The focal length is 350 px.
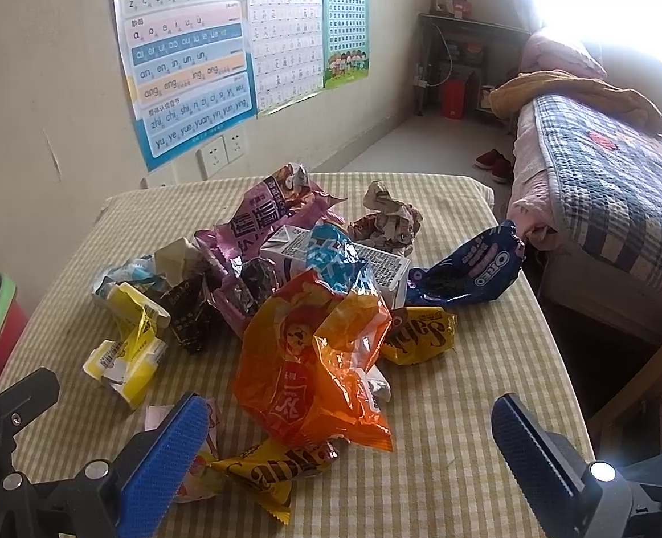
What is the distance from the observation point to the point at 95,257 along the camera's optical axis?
14.40 inches

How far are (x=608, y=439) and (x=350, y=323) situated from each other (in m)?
0.511

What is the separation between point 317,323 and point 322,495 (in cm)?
10.3

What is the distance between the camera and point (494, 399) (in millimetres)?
212

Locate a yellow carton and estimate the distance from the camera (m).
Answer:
[130, 350], 0.209 m

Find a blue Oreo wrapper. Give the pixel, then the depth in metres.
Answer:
(469,269), 0.291 metres

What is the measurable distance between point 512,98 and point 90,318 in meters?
1.485

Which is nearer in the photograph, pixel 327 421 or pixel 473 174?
pixel 327 421

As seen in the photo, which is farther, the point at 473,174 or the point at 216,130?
the point at 473,174

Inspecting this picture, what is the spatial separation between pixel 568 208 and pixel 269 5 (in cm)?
95.0

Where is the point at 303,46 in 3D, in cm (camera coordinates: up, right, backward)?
(75.1, -10.0, -100.4)

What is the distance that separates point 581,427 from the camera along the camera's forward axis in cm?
18.3

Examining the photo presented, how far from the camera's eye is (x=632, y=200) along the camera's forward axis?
1.055ft

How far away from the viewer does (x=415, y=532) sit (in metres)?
0.152

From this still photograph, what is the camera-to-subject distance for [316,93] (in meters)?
1.172

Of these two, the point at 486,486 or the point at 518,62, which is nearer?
the point at 486,486

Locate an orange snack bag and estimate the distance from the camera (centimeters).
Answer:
[309, 372], 16.9 centimeters

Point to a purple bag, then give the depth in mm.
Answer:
(258, 224), 292 mm

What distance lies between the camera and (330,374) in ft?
0.516

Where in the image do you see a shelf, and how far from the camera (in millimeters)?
[464, 64], 1990 millimeters

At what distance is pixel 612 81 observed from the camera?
5.020 ft

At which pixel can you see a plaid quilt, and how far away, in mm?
[634, 202], 320 mm

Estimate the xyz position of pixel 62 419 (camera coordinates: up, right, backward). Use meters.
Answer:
(-0.116, -0.225, -0.205)
